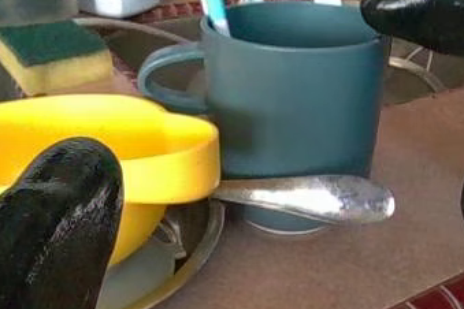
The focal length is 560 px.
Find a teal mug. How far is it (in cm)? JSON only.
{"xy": [293, 97], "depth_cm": 22.0}
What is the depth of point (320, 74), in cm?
21.5
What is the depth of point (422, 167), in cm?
31.5
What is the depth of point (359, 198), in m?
0.210
